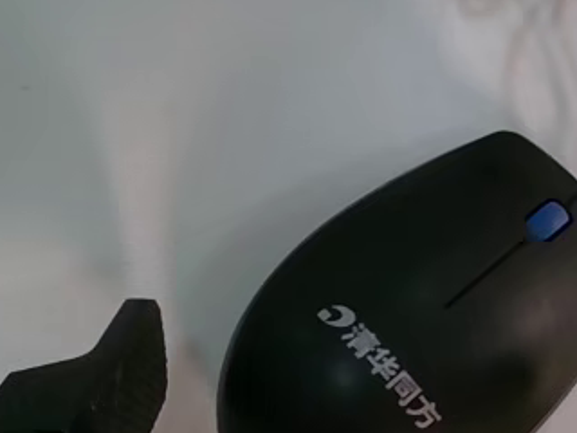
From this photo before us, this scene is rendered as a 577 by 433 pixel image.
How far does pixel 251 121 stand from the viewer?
23.4 centimetres

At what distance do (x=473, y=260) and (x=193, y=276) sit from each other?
7.6 centimetres

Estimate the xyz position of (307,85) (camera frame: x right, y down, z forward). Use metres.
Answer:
(0.006, -0.039, 0.243)

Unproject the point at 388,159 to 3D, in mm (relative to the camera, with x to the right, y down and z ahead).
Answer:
(30, -17, 235)

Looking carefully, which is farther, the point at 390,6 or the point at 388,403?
the point at 390,6

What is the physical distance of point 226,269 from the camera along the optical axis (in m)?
0.212

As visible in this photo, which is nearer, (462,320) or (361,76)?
(462,320)

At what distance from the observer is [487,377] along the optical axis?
0.532 feet

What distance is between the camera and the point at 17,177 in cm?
21.6

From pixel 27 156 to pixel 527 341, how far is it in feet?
0.455

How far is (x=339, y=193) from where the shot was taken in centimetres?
22.7

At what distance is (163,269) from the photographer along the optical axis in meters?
0.210

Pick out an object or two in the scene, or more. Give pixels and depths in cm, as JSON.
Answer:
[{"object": "black mouse", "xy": [428, 325], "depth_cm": 16.5}]

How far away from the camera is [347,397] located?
0.157 meters

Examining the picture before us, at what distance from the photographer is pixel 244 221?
219mm

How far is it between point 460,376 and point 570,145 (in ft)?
0.381

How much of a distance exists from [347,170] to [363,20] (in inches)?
2.21
